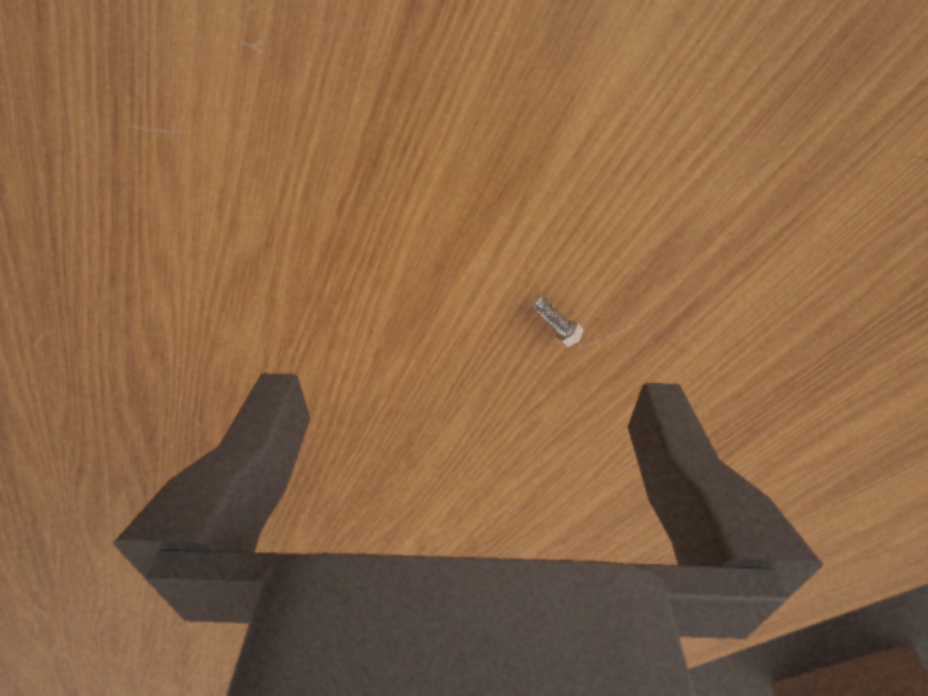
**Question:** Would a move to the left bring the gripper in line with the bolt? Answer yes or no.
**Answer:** No.

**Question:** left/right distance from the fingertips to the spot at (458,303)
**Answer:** 0.004m left.

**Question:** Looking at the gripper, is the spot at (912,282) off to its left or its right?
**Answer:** Right.

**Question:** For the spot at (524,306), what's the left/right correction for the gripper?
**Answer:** 0.017m right.

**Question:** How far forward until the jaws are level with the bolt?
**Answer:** About 0.035m.

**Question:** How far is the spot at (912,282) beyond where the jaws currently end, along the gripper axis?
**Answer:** About 0.040m.

